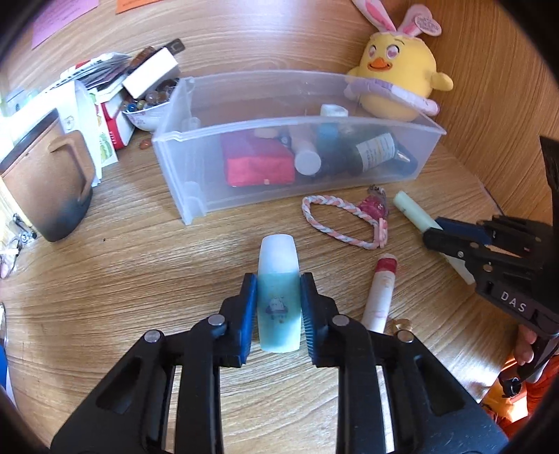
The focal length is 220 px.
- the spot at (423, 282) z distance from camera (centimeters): 13.7
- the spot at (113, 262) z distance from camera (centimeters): 13.3
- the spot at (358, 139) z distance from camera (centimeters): 14.6
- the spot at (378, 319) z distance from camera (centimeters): 11.0
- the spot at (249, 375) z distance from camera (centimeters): 9.9
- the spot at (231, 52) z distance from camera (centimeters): 25.4
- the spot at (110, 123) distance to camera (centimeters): 18.2
